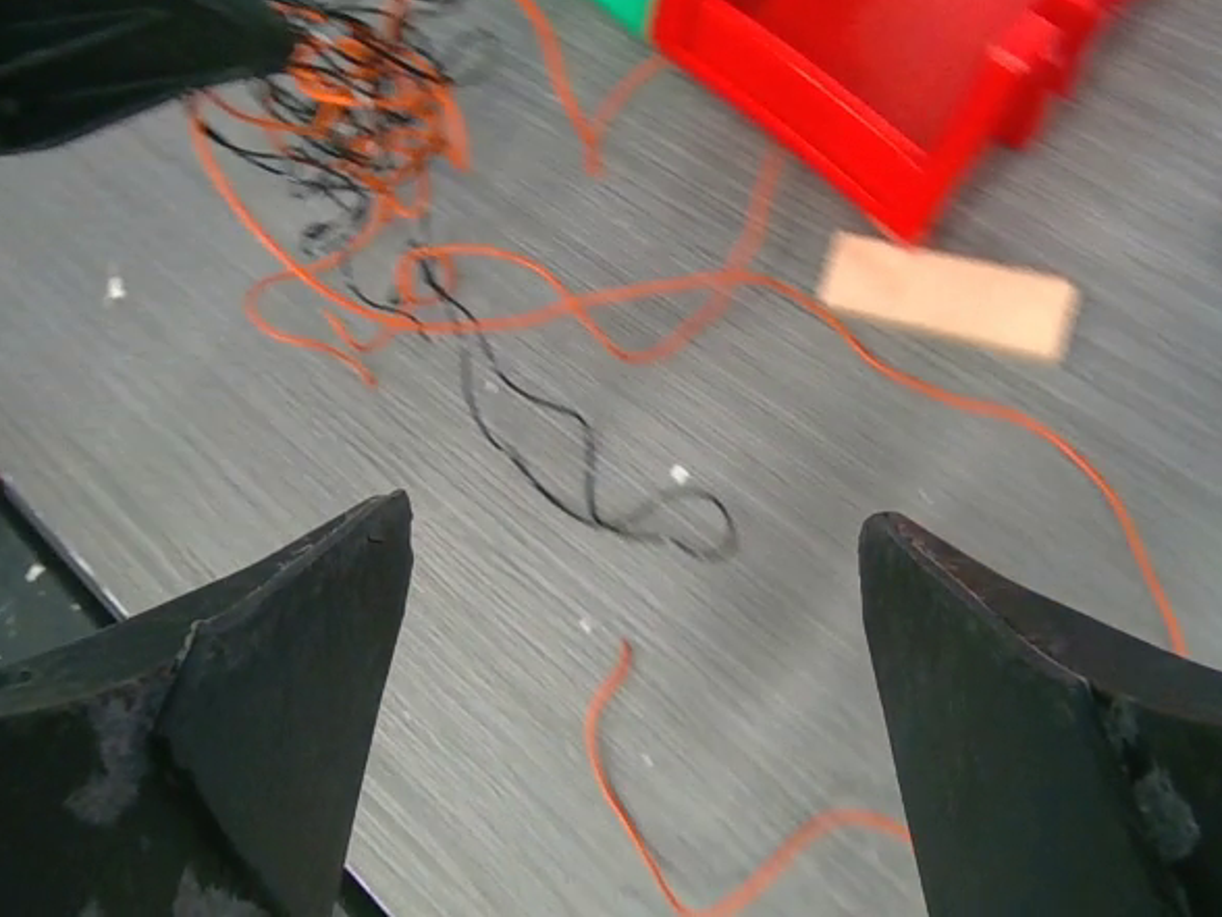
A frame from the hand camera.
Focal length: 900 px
To pick up the small wooden block at <977, 302>, how wide is it across? -> 25 millimeters.
Tell me how far into the scene the red bin at <892, 34> sits, measured from the camera. -> 313 millimeters.
how long is the small wooden block at <977, 302> actually, not in the image -> 77 millimeters.
